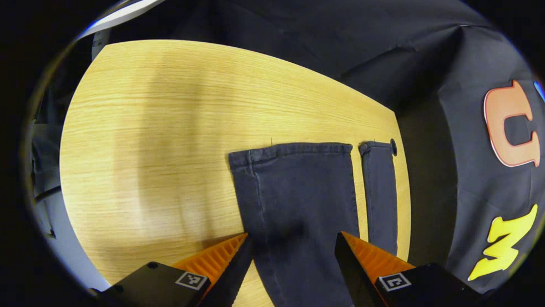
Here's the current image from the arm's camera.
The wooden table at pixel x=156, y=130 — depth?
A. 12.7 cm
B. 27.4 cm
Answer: A
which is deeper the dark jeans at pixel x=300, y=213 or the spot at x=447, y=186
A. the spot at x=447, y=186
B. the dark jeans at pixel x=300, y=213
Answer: A
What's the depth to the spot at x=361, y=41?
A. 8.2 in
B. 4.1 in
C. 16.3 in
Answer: C
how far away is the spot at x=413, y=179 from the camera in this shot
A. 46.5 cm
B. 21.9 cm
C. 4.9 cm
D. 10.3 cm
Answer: A
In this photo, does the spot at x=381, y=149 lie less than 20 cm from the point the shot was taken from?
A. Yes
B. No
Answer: B
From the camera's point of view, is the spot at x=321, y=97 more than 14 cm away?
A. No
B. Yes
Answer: B
